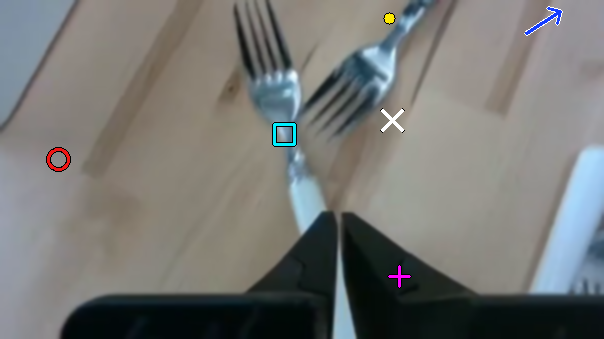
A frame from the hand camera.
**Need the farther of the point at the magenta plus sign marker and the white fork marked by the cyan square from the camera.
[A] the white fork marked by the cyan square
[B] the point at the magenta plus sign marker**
[A] the white fork marked by the cyan square

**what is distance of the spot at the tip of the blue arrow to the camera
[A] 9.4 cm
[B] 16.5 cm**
[B] 16.5 cm

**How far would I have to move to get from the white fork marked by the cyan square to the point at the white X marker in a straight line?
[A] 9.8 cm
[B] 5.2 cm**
[B] 5.2 cm

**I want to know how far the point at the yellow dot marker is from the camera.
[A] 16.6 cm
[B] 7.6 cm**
[A] 16.6 cm

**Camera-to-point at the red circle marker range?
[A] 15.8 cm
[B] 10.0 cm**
[A] 15.8 cm

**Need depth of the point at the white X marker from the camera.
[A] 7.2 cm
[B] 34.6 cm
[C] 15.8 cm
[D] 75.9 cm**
[C] 15.8 cm

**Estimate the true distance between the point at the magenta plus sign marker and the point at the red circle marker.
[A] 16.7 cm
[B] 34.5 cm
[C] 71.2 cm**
[A] 16.7 cm

